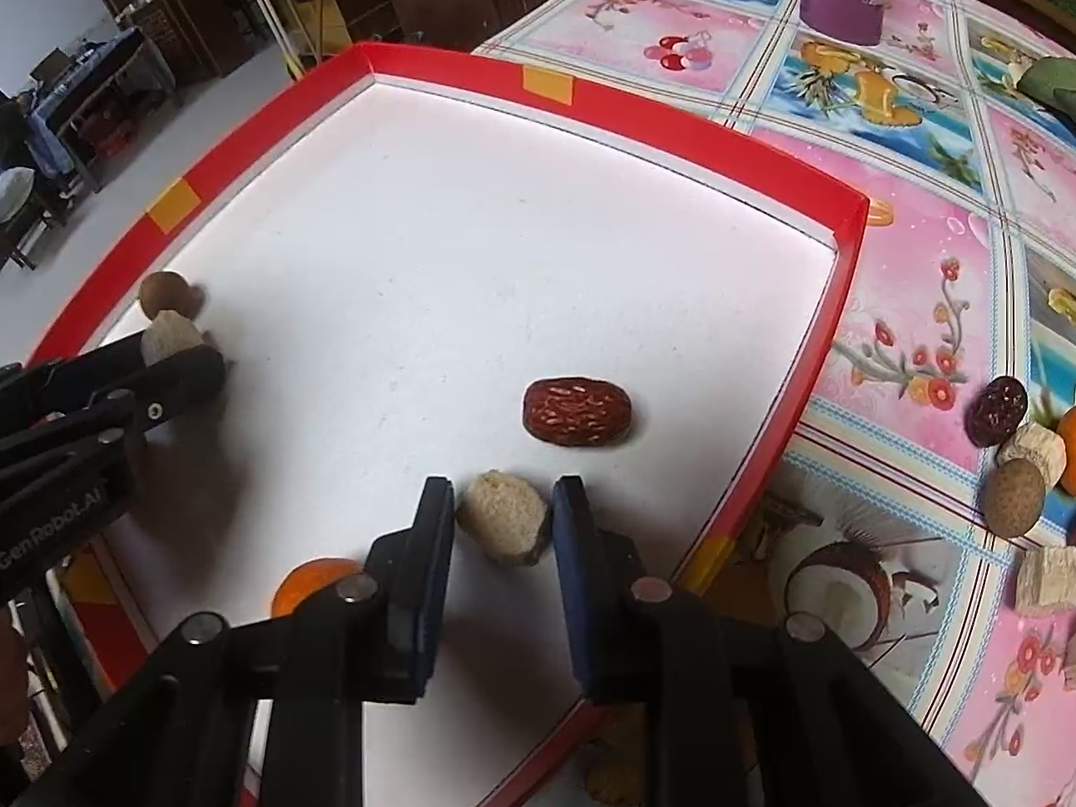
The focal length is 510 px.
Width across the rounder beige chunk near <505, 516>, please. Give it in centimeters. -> 2.4 centimeters
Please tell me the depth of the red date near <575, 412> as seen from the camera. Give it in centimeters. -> 12.3 centimeters
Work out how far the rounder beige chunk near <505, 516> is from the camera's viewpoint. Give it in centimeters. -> 11.5 centimeters
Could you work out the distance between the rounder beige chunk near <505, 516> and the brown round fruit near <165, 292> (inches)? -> 6.5 inches
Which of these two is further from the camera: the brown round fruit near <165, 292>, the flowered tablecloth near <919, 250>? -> the brown round fruit
